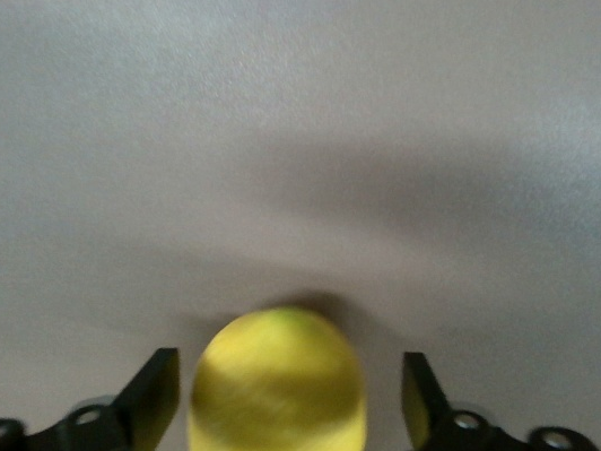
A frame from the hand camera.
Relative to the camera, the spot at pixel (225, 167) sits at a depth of 17cm.
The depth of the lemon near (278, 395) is 14cm.
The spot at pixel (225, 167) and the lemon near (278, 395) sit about 9cm from each other.
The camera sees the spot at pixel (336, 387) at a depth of 14cm.
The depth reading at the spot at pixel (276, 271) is 18cm.
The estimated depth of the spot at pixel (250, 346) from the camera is 14cm.
